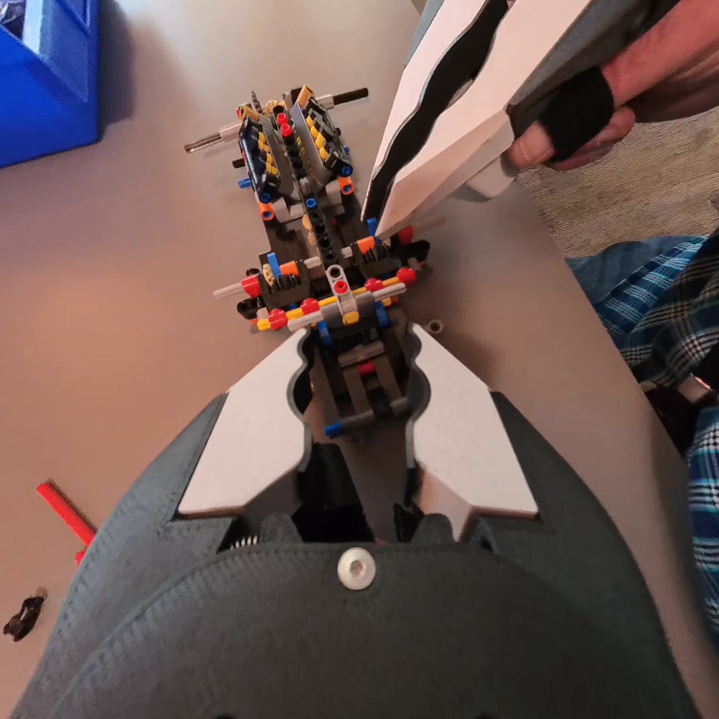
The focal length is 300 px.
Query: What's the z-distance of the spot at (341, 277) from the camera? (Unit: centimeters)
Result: around 13.6 cm
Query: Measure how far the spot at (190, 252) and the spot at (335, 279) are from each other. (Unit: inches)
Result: around 4.4 in
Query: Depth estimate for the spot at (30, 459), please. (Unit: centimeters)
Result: around 16.7 cm
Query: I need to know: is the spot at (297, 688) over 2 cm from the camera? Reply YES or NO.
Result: YES
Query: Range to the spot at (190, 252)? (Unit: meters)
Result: around 0.188 m
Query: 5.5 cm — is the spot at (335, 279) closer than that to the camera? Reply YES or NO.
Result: NO
